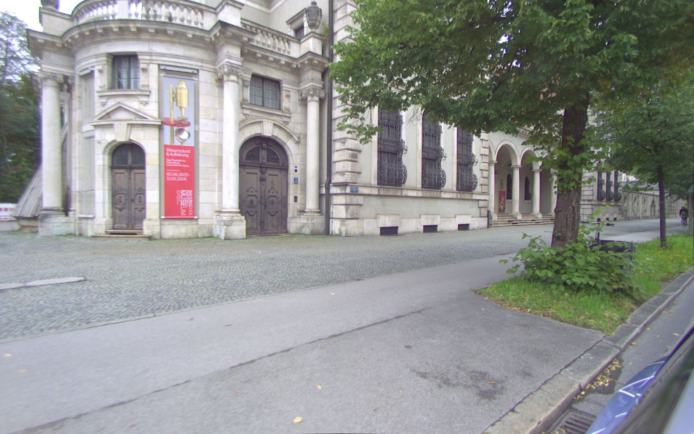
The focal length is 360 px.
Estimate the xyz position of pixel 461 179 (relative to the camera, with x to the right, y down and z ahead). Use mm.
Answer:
(6789, -1795, 20421)

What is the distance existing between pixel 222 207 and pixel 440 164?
10988mm

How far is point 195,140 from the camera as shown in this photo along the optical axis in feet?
43.1

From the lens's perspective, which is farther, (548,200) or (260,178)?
(548,200)

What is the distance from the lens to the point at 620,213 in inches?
1587

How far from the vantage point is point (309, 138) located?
49.7 feet

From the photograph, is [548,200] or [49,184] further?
[548,200]

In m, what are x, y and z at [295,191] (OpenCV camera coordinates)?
(-2.06, -0.88, 15.70)

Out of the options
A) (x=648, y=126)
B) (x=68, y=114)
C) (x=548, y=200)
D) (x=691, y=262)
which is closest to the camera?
(x=691, y=262)

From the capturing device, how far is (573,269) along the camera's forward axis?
559cm

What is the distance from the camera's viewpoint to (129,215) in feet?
42.6

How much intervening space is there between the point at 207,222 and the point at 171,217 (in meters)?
1.22

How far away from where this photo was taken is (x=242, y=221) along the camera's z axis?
42.5 feet

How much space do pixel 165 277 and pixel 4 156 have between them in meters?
41.1

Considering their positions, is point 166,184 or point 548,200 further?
point 548,200

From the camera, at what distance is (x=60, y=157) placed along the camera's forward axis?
51.6 ft

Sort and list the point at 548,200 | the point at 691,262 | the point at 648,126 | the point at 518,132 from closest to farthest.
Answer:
the point at 518,132 → the point at 691,262 → the point at 648,126 → the point at 548,200

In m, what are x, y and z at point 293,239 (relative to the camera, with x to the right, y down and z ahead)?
(-1.83, 0.95, 13.48)

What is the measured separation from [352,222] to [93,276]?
9.35m

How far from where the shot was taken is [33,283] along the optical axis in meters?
6.25

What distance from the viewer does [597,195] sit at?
35.0 metres

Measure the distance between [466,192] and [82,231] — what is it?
1798cm

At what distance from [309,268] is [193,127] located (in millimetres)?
8102
